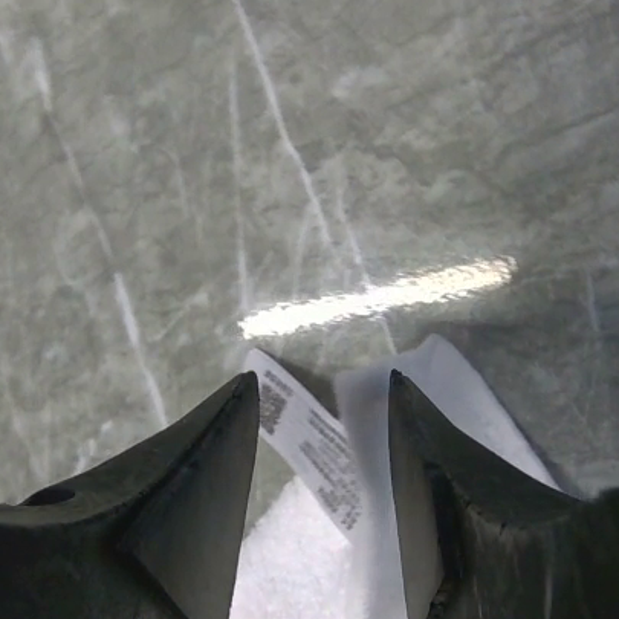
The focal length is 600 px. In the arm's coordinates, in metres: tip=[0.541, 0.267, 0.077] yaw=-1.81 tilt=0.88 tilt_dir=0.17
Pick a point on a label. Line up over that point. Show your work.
Label: pixel (307, 451)
Spot straight below the gripper: (405, 358)
Offset right in the picture ≈ -0.035 m
Offset up in the picture ≈ -0.036 m
Picture right, in the arm's axes = (cos(yaw), sin(yaw)) = (cos(-1.81), sin(-1.81)) = (-0.237, -0.972)
Picture up, in the arm's axes = (-sin(yaw), cos(yaw)) = (0.972, -0.237)
Move = offset right * picture right + offset up * picture up = -0.035 * (-0.237, -0.972) + (-0.036) * (0.972, -0.237) = (-0.027, 0.043) m
Target = tip + move = (0.541, 0.267) + (-0.027, 0.043) = (0.514, 0.310) m
Distance to move = sqrt((-0.027)^2 + 0.043^2) = 0.051 m
Lined up before moving (within 0.02 m)? 0.051 >= 0.02, so no
